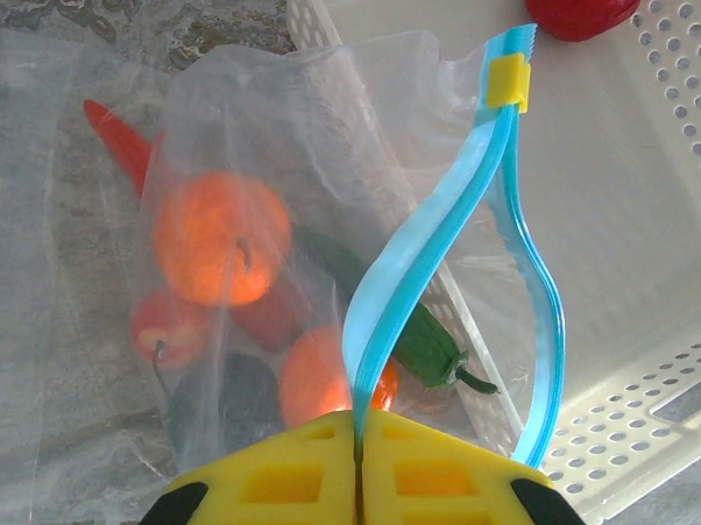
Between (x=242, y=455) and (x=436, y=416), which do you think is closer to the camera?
(x=242, y=455)

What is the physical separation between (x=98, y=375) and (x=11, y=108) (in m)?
0.162

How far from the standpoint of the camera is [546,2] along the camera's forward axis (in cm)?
29.6

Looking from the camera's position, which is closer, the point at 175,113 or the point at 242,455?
the point at 242,455

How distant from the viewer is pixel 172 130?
0.889 ft

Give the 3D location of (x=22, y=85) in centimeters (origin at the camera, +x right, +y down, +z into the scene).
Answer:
(-19.1, -10.3, 26.3)

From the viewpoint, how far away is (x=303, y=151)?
0.920ft

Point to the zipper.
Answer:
[434,253]

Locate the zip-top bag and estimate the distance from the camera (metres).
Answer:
[245,122], 0.280 metres

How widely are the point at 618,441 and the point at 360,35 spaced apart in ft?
0.960

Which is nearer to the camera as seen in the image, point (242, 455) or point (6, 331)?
point (242, 455)

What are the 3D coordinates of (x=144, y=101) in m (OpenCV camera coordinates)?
(-0.125, -0.098, 0.276)

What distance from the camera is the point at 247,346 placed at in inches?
9.70

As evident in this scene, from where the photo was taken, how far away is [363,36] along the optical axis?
11.91 inches

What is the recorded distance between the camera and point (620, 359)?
318 mm

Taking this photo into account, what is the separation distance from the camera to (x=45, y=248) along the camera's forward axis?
257 millimetres

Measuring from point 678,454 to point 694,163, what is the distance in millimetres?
219

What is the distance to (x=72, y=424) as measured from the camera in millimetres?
250

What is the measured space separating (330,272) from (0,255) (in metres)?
0.184
